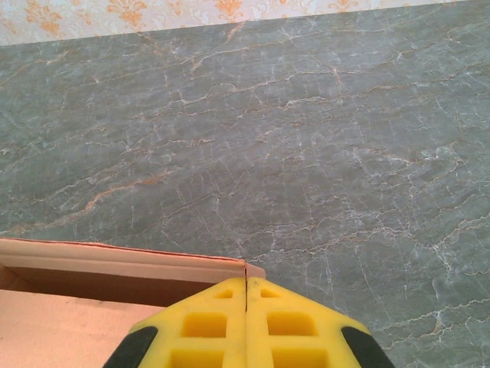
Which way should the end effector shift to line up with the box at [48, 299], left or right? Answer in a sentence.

To grasp the box, the jaws have to slide left.

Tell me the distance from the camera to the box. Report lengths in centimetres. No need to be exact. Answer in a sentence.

Looking through the camera, the box is about 15 centimeters away.

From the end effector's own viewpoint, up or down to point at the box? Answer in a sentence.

In the camera picture, the jaws need to travel toward the box by going down.

